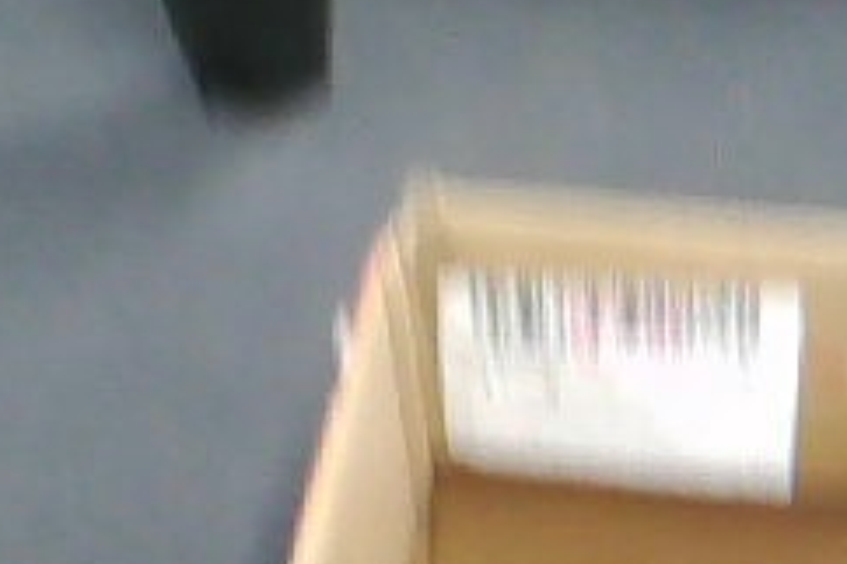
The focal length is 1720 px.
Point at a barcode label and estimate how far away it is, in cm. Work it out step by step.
Location: (617, 380)
Edge pixels: (441, 373), (797, 392)
Size in pixels = √((797 − 441)² + (392 − 373)²) = 357 px
Real size ≈ 9.8 cm
Depth = focal length × real size ÷ size in pixels = 1720 × 9.8 ÷ 357 = 47.2 cm
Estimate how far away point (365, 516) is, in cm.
40.3
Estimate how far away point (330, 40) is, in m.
0.81
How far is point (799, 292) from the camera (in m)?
0.46
